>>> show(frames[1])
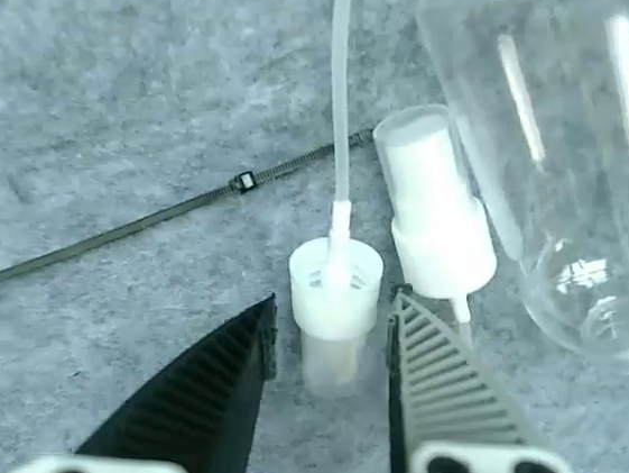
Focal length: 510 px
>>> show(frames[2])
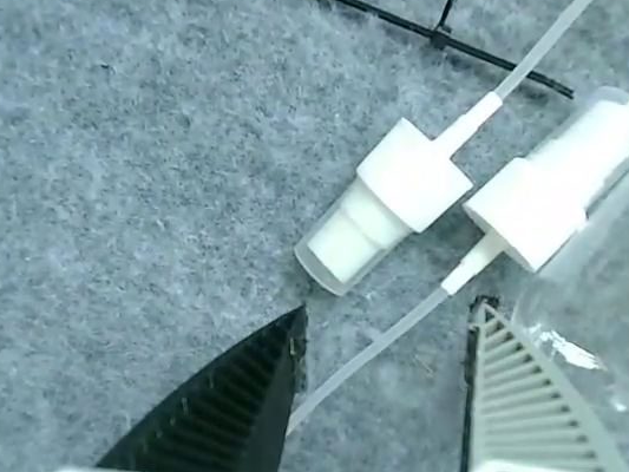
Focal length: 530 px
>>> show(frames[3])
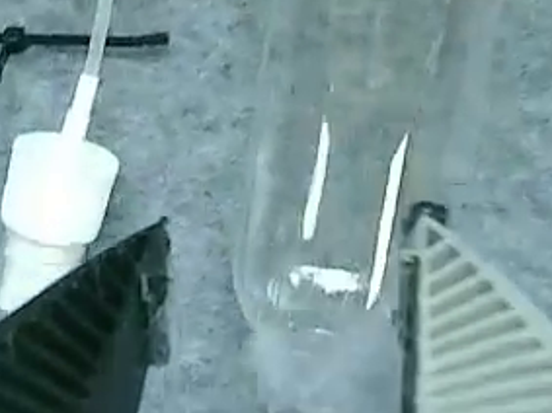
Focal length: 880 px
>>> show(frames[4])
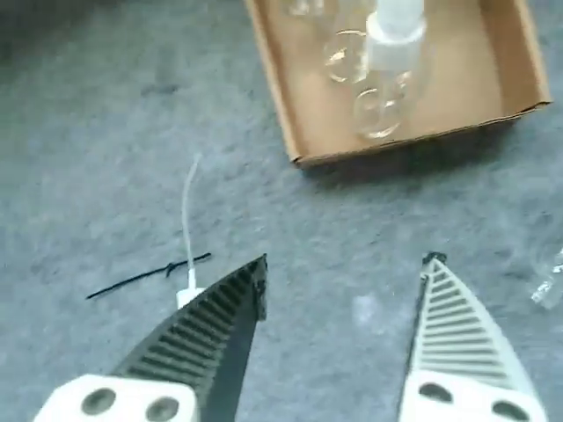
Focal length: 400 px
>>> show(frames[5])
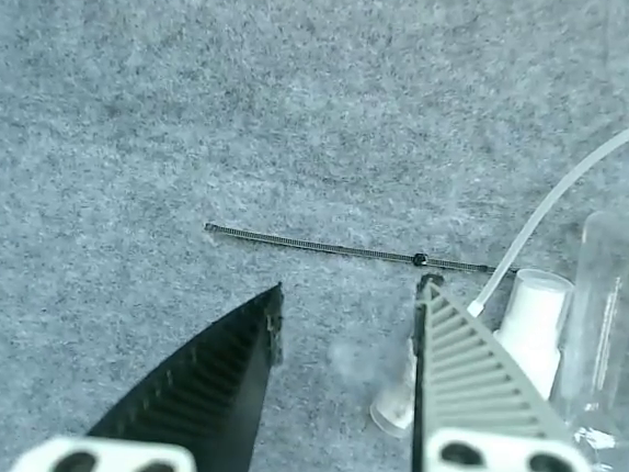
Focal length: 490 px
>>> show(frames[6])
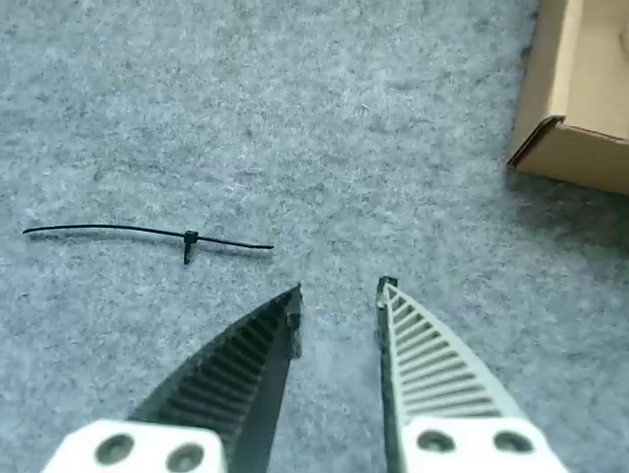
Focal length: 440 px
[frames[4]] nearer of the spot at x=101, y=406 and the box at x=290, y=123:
The spot at x=101, y=406.
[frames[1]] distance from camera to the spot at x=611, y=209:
134 mm.
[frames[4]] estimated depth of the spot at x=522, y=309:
263 mm.
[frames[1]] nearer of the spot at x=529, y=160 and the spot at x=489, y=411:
The spot at x=489, y=411.
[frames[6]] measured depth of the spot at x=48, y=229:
194 mm.
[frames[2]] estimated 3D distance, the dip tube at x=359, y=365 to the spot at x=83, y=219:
86 mm.
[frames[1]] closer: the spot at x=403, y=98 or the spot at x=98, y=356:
The spot at x=403, y=98.
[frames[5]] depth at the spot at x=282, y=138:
168 mm.
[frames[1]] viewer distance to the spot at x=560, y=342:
158 mm.
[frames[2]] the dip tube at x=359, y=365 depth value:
147 mm.
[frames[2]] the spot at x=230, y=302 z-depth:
148 mm.
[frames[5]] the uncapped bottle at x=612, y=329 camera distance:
180 mm.
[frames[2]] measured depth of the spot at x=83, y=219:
148 mm.
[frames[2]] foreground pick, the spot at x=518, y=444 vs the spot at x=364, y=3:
The spot at x=518, y=444.
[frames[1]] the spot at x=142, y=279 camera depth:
134 mm.
